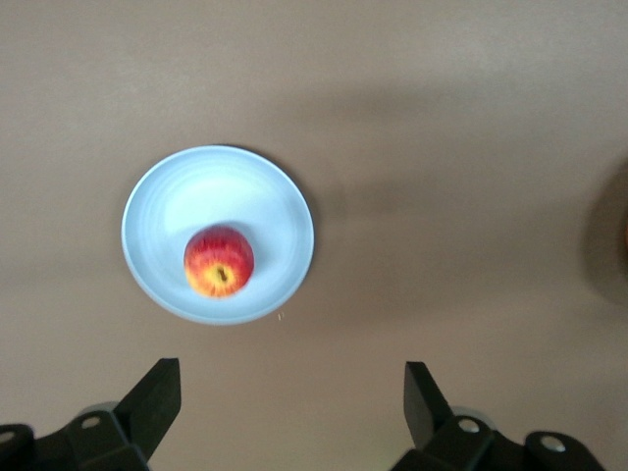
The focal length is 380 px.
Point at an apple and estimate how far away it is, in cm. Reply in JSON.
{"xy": [219, 262], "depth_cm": 37.1}
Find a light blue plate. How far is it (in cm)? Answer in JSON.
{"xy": [201, 186], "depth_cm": 40.3}
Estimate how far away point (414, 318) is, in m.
0.498
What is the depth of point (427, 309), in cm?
49.6
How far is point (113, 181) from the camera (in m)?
0.398
